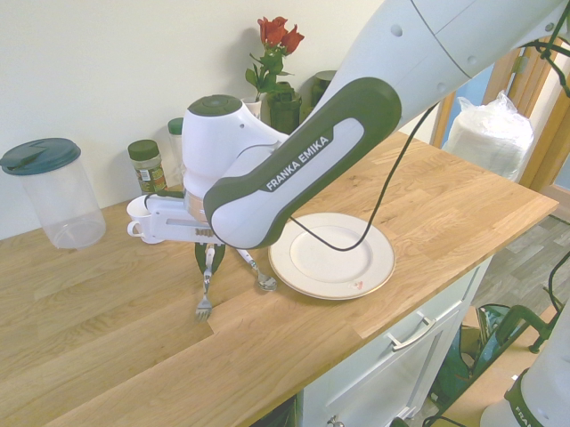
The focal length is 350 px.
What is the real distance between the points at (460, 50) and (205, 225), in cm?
42.7
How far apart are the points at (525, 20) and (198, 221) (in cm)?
47.1
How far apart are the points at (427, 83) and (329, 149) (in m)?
0.101
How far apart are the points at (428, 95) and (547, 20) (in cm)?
9.9
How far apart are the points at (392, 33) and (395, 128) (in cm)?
8.0
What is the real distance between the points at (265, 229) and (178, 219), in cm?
23.0
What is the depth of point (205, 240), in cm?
59.7
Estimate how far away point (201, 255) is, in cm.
63.4
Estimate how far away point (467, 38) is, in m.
0.279
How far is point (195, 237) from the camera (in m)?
0.590
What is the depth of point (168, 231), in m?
0.579
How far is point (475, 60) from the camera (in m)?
0.293
